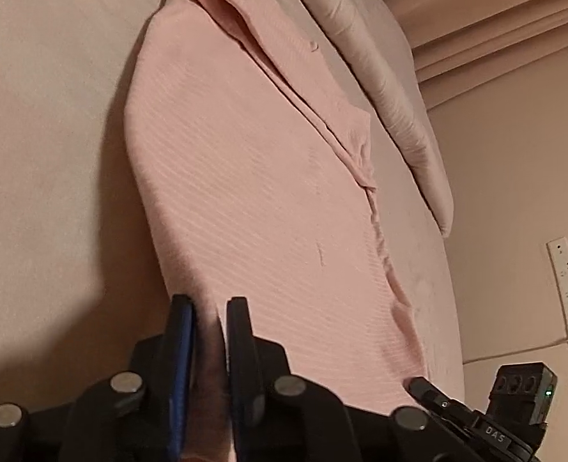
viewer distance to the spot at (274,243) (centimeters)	26
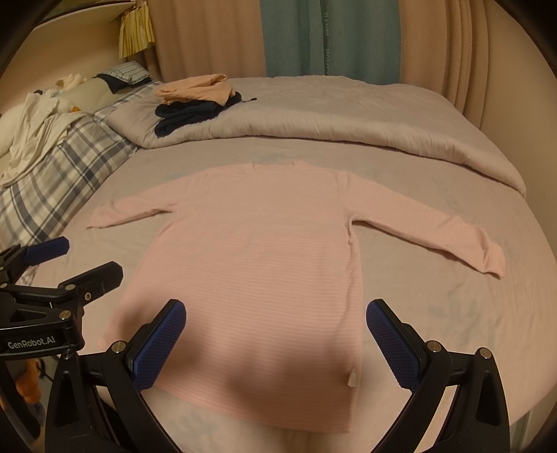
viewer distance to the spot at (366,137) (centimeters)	47
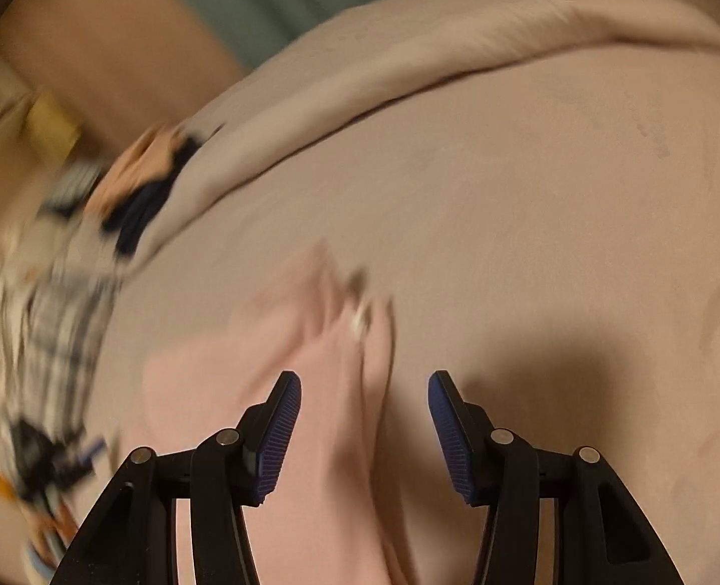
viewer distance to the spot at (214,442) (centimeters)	7
